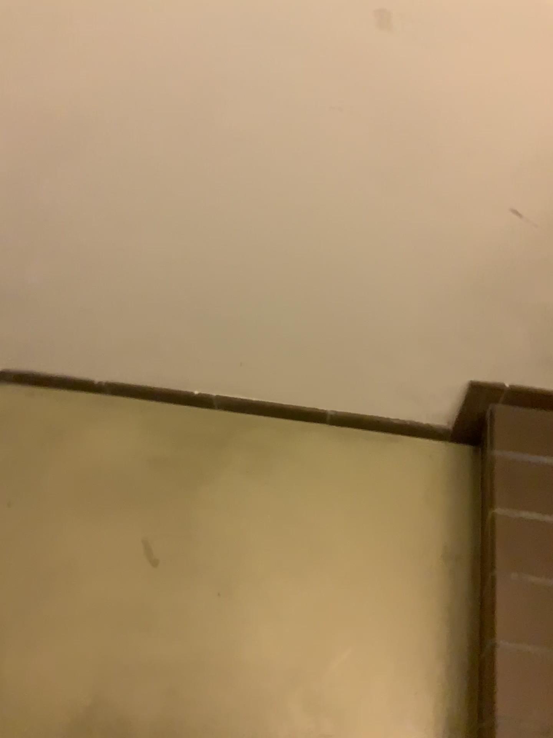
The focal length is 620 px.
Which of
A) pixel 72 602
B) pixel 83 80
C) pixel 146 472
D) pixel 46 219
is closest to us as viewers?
pixel 83 80

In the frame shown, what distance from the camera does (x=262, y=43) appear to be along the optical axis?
0.65 meters

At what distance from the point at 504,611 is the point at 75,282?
0.89m

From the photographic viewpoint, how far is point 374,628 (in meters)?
1.13

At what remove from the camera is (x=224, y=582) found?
46.9 inches

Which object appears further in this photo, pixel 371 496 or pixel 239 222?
pixel 371 496

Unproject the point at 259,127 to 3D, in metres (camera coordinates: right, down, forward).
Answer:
(-0.02, -0.28, 0.74)

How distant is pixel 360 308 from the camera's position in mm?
1014

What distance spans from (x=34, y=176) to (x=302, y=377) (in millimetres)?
607

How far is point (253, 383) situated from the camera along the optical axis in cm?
128

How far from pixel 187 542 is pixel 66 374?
0.47 meters

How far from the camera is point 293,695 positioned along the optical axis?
108 cm

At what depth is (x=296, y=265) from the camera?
3.11ft

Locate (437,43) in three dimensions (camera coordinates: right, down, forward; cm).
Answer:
(16, -32, 62)

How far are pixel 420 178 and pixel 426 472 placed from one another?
708 millimetres

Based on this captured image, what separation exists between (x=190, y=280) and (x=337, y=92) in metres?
0.43

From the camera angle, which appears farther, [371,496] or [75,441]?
[75,441]

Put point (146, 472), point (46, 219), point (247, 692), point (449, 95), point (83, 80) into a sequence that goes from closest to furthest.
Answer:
point (449, 95) → point (83, 80) → point (46, 219) → point (247, 692) → point (146, 472)

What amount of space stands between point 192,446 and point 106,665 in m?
0.45

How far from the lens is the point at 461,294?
94 centimetres

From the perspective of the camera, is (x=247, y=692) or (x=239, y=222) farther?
(x=247, y=692)

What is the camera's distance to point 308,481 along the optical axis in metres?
1.30

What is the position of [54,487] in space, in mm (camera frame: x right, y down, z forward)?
(-469, 267, 1317)
